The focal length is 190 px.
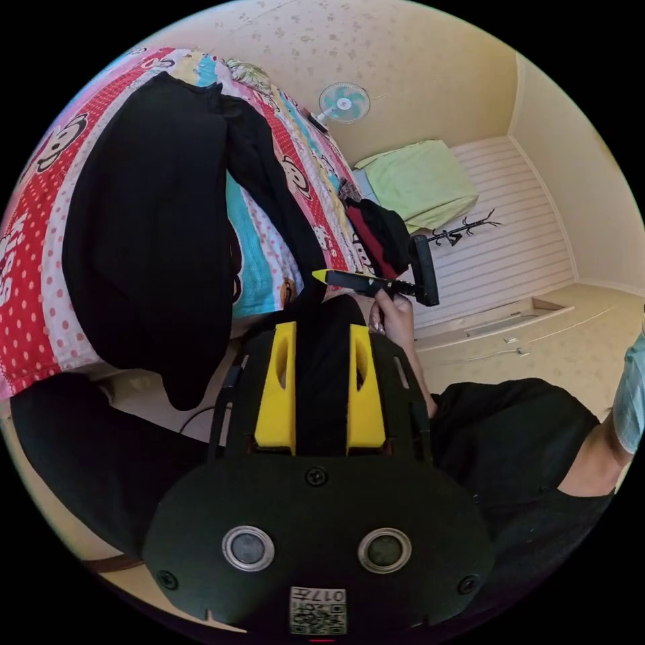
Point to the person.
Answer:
(510, 436)

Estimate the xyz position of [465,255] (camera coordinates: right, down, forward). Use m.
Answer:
(1.637, -0.863, 1.743)

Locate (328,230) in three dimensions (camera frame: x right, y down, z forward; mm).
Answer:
(10, -257, 453)

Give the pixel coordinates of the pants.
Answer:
(148,222)

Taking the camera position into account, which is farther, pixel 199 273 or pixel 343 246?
pixel 343 246

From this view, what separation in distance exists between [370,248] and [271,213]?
1.596ft

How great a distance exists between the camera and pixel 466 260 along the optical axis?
1755mm

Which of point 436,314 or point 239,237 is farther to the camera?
point 436,314

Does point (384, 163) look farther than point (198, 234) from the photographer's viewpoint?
Yes

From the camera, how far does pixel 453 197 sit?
55.62 inches

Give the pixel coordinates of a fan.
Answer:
(345, 103)

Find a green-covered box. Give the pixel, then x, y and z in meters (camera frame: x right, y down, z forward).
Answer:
[416,181], at (0.962, -1.562, 1.496)

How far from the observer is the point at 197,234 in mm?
162

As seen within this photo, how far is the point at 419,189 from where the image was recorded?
1.513 metres

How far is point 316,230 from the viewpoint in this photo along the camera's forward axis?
0.391m

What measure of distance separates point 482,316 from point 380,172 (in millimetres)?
2050

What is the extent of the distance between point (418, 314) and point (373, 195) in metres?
1.512

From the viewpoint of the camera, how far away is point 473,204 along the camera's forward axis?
1439 mm

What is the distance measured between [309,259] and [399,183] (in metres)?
2.070

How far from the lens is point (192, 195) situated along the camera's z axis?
0.502ft

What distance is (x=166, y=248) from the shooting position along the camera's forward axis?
0.135 m
